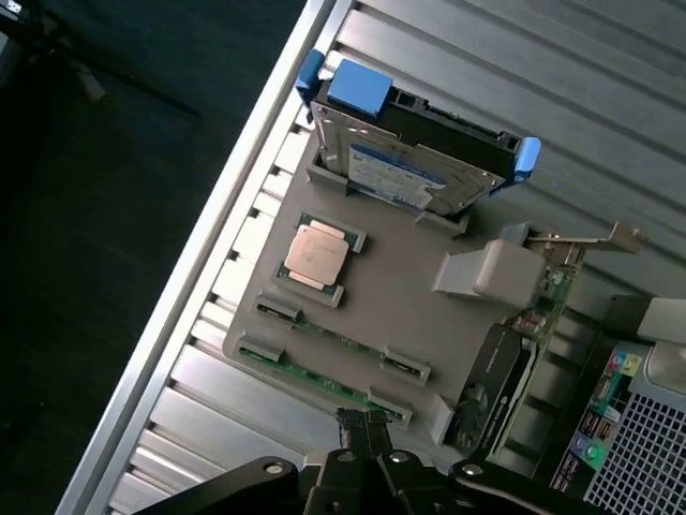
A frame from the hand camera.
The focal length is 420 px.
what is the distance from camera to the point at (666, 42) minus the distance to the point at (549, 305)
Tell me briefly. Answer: Estimated 3.4 inches.
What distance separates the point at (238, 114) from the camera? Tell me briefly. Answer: Approximately 48.9 inches.
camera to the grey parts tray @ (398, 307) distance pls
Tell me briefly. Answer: 13.5 inches from the camera.
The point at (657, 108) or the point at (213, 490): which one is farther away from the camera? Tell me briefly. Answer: The more distant is the point at (657, 108).
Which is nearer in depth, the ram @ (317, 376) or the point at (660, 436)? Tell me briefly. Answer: Should be the point at (660, 436).
